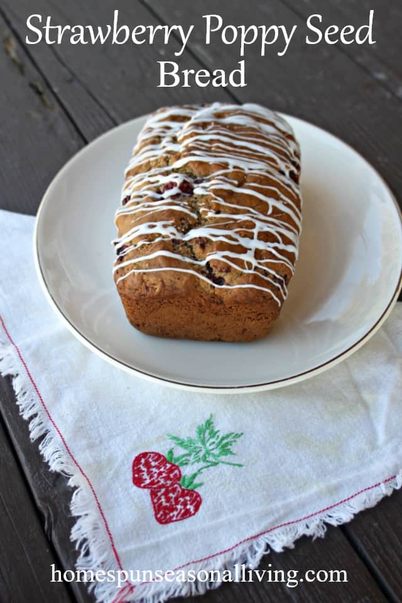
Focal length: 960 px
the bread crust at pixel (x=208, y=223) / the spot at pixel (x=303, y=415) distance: 133 millimetres.
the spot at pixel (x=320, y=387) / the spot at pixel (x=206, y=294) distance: 94 millimetres.
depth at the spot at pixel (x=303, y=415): 592 millimetres.
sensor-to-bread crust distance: 603 millimetres.
